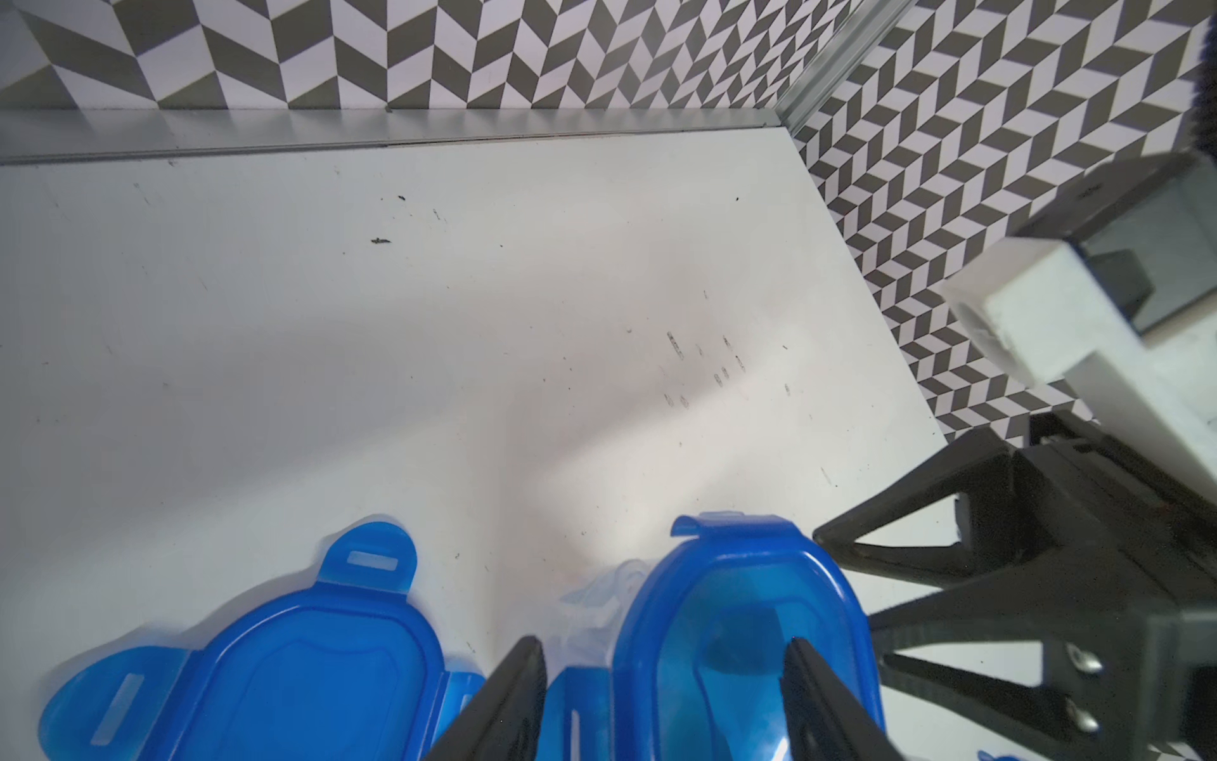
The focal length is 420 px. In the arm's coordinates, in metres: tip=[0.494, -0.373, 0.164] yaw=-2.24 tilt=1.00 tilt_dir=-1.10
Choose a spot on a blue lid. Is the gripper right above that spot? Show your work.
Blue lid: at (323, 677)
Spot straight below the gripper: (647, 649)
Error right in the picture ≈ -0.062 m
Error up in the picture ≈ -0.016 m
Picture right, in the arm's axes = (cos(yaw), sin(yaw)) = (cos(-2.24), sin(-2.24)) = (-0.620, -0.784)
Picture up, in the arm's axes = (-sin(yaw), cos(yaw)) = (0.784, -0.620)
Move = error right × picture right + error up × picture up = -0.062 × (-0.620, -0.784) + (-0.016) × (0.784, -0.620) = (0.026, 0.059) m
Target = tip + move = (0.494, -0.373) + (0.026, 0.059) = (0.520, -0.314) m
Distance to move = √(0.026² + 0.059²) = 0.064 m
Lined up (within 0.02 m)? 0.064 ≥ 0.02, so no
